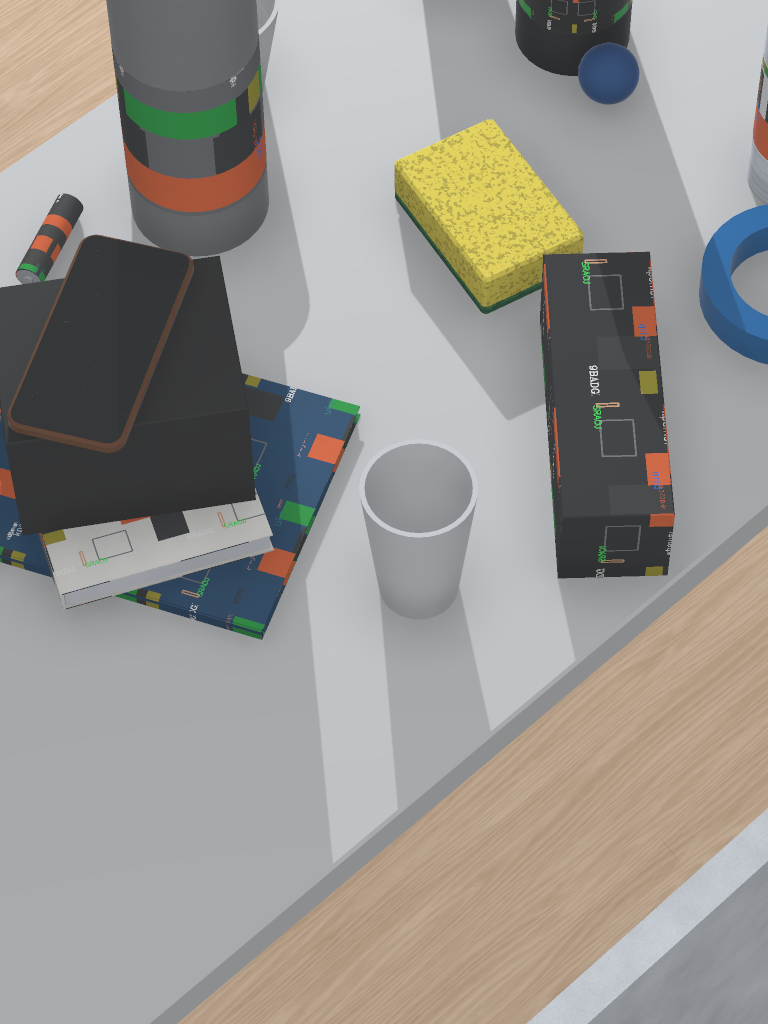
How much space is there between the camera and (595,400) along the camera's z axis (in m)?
1.807

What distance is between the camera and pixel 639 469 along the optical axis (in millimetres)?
1780

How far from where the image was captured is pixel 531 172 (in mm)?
1943

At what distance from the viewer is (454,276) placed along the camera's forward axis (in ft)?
6.366

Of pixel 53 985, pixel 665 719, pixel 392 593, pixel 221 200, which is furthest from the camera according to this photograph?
pixel 665 719

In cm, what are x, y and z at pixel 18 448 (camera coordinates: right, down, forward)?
(-20.4, -3.6, 173.3)

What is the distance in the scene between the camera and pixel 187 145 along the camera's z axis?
1.864 m

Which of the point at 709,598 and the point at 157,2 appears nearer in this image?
the point at 157,2

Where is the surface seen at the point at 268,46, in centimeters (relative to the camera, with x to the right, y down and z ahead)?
(-7.4, -29.7, 197.9)

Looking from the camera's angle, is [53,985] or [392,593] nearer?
[53,985]

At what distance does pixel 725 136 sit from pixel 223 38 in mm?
376

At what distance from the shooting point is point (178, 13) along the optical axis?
176.9 centimetres

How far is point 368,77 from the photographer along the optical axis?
2035 millimetres

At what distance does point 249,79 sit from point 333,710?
1.258 ft

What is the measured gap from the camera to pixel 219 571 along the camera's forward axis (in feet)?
5.939

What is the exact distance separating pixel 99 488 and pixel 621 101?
466mm

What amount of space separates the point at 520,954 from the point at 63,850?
763mm
